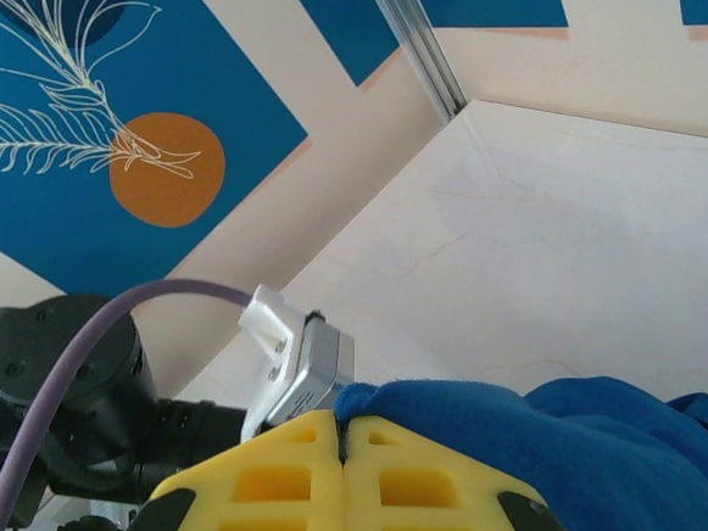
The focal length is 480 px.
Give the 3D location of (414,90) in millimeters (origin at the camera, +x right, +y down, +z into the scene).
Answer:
(102, -293, 804)

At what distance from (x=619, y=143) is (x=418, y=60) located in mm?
350

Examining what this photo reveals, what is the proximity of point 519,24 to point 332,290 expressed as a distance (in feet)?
1.37

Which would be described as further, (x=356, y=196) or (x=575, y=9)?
(x=356, y=196)

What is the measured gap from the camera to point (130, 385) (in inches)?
7.93

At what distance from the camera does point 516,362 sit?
470mm

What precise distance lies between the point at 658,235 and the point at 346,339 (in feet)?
1.27

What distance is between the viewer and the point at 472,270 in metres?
0.57

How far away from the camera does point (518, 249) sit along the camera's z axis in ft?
1.81

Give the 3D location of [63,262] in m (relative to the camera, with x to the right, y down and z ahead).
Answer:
(-0.396, -0.004, 0.637)

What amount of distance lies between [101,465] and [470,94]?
0.75m

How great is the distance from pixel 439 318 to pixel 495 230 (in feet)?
0.43

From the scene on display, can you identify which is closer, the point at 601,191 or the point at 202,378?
the point at 601,191

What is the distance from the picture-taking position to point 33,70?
0.54 m

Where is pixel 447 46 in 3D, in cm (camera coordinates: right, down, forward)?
(14.5, -33.8, 74.1)

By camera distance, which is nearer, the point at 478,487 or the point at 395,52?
the point at 478,487

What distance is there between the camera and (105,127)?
0.60 meters

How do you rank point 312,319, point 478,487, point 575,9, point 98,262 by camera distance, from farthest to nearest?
1. point 98,262
2. point 575,9
3. point 312,319
4. point 478,487

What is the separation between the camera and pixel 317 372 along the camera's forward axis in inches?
8.02

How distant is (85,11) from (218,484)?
0.66 metres

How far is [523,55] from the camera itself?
629 millimetres

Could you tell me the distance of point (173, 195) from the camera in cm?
67.6

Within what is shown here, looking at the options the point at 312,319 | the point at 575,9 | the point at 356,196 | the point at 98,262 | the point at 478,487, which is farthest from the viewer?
the point at 356,196
